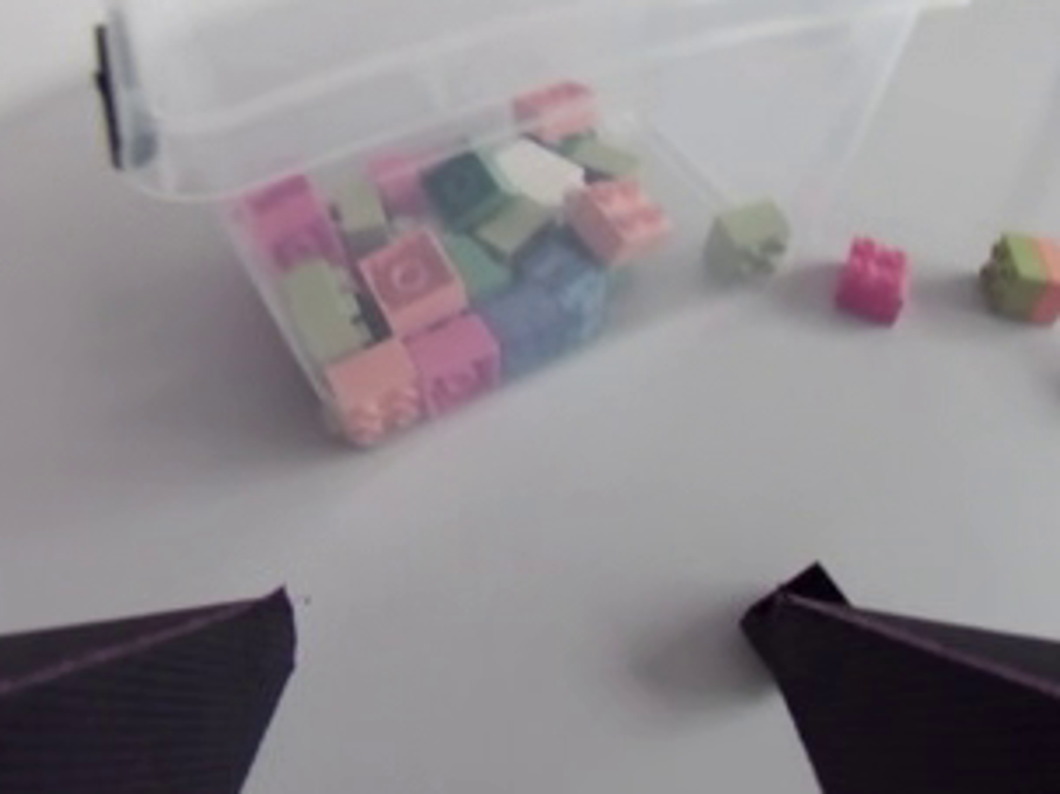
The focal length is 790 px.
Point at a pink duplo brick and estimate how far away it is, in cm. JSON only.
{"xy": [460, 351], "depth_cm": 28.7}
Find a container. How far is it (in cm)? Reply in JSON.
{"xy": [488, 54], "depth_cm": 17.0}
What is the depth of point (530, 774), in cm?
24.5
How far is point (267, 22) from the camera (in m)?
0.290
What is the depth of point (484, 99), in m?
0.174
